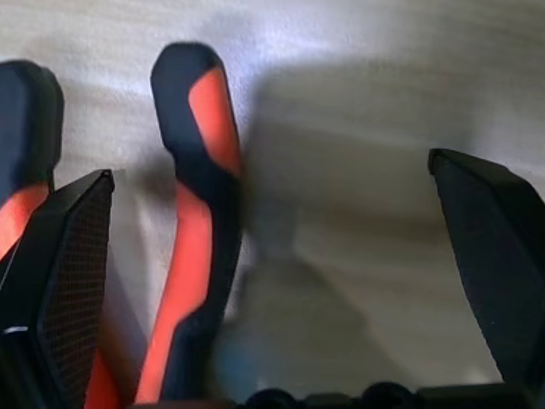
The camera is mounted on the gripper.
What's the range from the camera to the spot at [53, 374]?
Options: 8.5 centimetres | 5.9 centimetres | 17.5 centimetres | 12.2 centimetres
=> 8.5 centimetres
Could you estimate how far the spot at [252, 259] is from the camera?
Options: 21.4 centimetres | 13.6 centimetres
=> 13.6 centimetres
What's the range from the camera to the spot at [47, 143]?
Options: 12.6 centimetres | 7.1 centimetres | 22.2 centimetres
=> 12.6 centimetres
